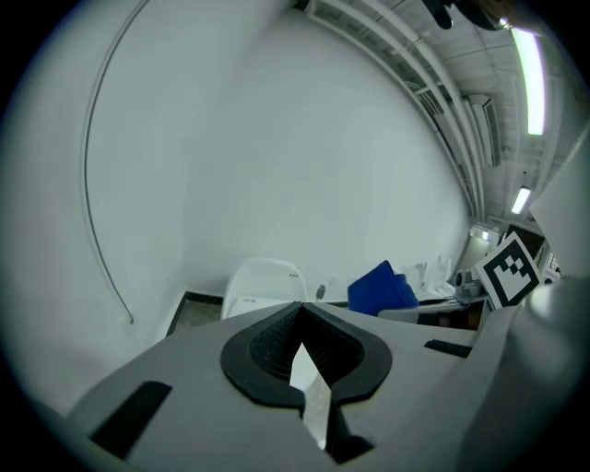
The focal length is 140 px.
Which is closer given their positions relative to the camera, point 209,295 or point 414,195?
point 209,295

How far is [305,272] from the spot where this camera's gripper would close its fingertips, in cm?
109.8

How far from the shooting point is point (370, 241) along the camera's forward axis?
128.7 cm

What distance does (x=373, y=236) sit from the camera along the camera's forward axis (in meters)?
1.29

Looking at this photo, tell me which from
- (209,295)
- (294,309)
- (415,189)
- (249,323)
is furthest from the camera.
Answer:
(415,189)

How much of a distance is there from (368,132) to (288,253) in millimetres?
1222

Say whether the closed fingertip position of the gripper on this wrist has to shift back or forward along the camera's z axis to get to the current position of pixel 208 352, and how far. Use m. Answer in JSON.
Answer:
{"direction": "back", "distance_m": 0.067}

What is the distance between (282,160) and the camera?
85.3cm

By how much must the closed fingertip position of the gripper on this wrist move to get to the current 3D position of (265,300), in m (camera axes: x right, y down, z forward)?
(-0.169, 0.283, 0.544)

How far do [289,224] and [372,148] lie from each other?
38.47 inches

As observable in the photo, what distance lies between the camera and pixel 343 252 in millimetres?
1228

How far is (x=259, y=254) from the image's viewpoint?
1.00 metres

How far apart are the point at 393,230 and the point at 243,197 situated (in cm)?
149.0

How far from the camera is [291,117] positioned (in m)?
0.77

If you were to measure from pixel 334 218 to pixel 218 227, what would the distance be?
86.5 cm

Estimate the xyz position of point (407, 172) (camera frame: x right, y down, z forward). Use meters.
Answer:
(1.186, -0.667, 1.194)

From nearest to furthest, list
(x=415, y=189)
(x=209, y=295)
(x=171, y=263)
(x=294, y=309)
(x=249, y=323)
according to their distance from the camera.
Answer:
(x=249, y=323) → (x=294, y=309) → (x=171, y=263) → (x=209, y=295) → (x=415, y=189)

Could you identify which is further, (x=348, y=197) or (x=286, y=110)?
(x=348, y=197)

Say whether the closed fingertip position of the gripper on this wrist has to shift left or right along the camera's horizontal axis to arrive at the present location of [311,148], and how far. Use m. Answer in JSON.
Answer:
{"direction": "right", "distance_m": 0.085}

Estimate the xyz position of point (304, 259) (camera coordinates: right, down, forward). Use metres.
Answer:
(0.056, 0.205, 1.129)

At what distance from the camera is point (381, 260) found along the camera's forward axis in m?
1.43

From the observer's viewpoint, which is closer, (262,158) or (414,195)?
(262,158)

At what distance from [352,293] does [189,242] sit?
1027mm

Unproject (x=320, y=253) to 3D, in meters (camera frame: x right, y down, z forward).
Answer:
(0.190, 0.156, 1.156)

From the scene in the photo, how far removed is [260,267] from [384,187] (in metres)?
1.28

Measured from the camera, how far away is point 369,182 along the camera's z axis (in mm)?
1090

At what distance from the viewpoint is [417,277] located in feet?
3.51
